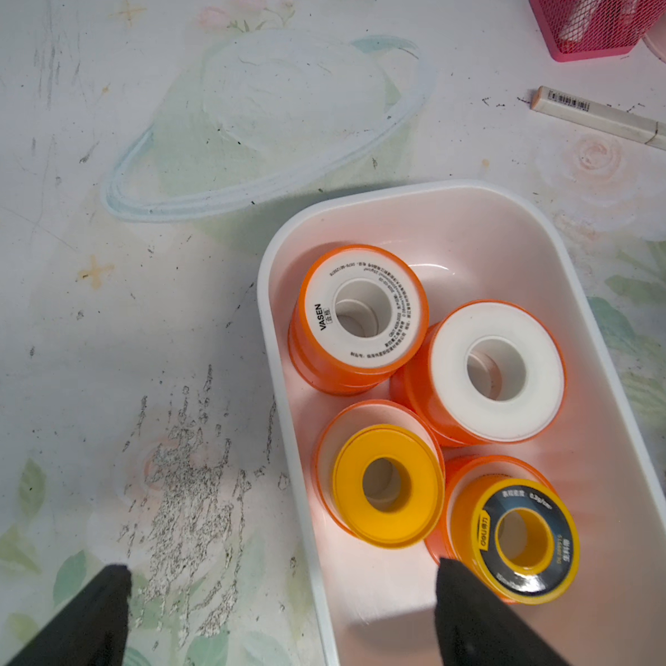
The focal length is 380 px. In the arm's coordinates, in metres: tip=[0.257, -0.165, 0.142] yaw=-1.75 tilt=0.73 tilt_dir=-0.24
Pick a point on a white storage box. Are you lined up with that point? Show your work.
White storage box: pixel (266, 320)
Going straight down, the gripper lands at: (268, 503)
Offset right in the picture ≈ -0.003 m
Offset up in the picture ≈ 0.086 m
Picture right, in the arm's axes = (cos(yaw), sin(yaw)) = (cos(-1.75), sin(-1.75)) = (-0.178, -0.984)
Picture up, in the arm's axes = (-sin(yaw), cos(yaw)) = (0.984, -0.178)
Move = offset right · picture right + offset up · picture up = -0.003 · (-0.178, -0.984) + 0.086 · (0.984, -0.178) = (0.085, -0.012) m
Goal = tip + move = (0.257, -0.165) + (0.085, -0.012) = (0.342, -0.177) m
Distance to move = √(0.085² + (-0.012)²) = 0.086 m
Lined up (within 0.02 m)? 0.086 ≥ 0.02, so no
